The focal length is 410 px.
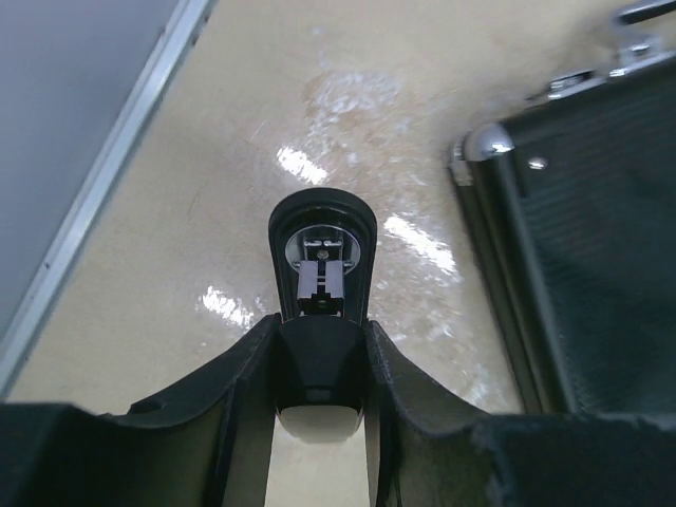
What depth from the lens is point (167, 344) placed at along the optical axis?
10.54 inches

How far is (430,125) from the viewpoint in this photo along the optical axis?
0.829ft

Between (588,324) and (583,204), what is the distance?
0.204ft

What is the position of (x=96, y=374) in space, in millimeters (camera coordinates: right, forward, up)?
(-164, 269, -78)

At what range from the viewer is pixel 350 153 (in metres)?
0.254

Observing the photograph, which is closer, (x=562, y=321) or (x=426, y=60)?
(x=562, y=321)

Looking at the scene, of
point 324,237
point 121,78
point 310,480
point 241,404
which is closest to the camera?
point 241,404

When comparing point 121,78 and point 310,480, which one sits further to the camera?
point 310,480

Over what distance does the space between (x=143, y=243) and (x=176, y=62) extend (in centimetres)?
11.2

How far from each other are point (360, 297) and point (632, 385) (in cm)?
16.9

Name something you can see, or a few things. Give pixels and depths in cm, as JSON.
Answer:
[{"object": "stapler", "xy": [320, 270], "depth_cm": 14.0}]

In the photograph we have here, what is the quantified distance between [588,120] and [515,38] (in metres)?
0.085

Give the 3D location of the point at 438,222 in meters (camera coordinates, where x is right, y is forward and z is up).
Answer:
(0.060, 0.262, 0.022)

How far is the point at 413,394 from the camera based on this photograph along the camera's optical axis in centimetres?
7.9

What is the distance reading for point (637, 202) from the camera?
0.202 meters

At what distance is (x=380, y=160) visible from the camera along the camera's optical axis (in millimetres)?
255

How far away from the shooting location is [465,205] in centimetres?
24.1

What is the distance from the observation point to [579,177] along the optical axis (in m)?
0.199
